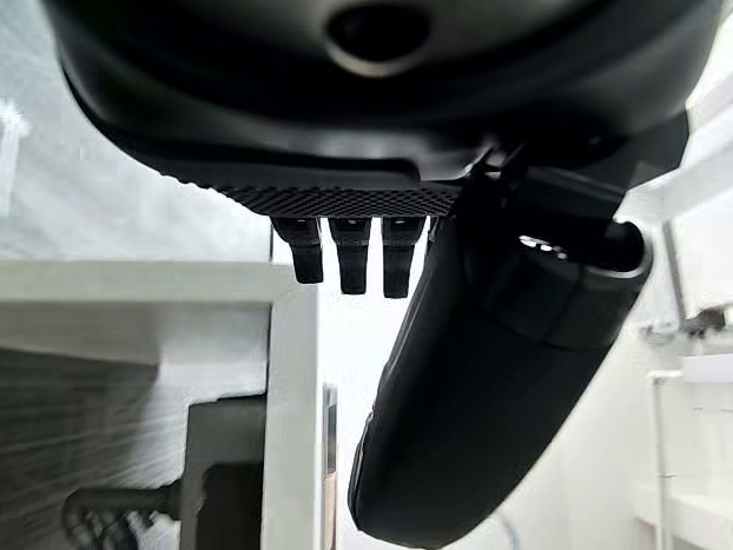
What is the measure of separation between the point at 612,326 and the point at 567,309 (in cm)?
1.1

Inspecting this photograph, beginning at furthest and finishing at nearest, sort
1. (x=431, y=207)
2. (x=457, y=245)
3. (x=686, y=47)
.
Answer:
(x=431, y=207) → (x=457, y=245) → (x=686, y=47)

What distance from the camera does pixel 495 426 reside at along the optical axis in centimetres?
7.0

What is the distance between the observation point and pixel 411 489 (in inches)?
3.12

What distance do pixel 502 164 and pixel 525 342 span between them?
0.03 meters

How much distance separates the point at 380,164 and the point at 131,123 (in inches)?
1.73

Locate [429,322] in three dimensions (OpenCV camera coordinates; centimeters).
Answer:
(1.2, 0.9, 6.9)

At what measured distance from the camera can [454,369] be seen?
0.07m

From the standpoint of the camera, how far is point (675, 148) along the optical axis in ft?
0.17

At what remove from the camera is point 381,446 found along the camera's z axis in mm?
80

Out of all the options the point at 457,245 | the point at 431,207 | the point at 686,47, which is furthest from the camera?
the point at 431,207

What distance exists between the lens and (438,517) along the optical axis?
8.2cm

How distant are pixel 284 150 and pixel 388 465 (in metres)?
0.07

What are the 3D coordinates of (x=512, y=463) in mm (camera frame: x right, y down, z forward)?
(31, 40, 73)

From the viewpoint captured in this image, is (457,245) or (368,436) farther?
(368,436)

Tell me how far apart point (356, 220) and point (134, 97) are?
78 mm

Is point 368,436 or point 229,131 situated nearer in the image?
point 229,131

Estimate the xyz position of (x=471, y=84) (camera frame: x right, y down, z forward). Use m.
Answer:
(0.014, -0.026, 0.049)

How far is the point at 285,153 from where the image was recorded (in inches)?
2.72

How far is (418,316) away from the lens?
72mm

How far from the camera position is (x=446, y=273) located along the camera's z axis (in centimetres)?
6.6
